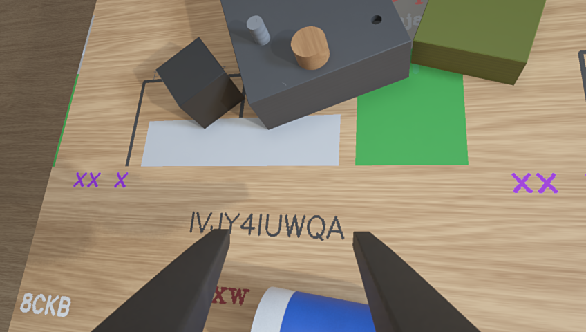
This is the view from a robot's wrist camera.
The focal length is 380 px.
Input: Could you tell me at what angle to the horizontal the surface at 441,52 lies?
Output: Approximately 90°
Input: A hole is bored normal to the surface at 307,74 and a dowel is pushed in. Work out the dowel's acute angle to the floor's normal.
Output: Approximately 0°
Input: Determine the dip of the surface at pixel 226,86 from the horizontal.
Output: Approximately 90°
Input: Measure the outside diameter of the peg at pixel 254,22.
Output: Approximately 1 cm
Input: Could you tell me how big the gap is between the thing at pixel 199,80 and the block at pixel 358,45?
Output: Approximately 1 cm
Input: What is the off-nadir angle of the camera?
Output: Approximately 23°
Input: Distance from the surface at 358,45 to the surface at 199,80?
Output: Approximately 11 cm
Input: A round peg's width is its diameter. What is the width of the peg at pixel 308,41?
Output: Approximately 2 cm
